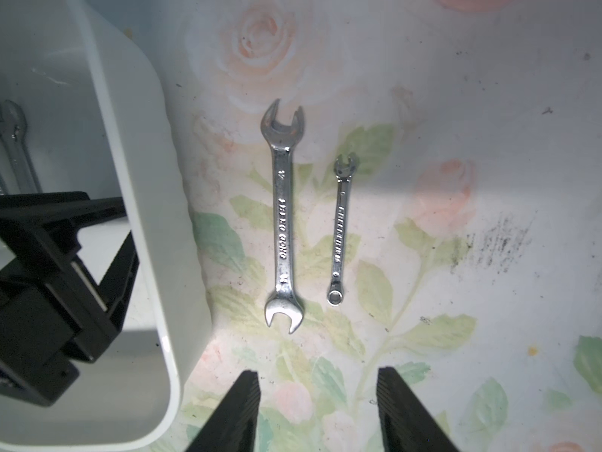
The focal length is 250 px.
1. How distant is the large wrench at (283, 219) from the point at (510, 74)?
Around 16.2 cm.
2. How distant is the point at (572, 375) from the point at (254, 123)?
Around 28.5 cm.
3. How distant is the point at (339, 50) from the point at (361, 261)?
Around 12.9 cm.
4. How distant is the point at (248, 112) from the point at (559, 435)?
Around 32.5 cm.
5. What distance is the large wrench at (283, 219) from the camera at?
17.8 cm or so.
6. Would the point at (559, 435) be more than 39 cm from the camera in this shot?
no
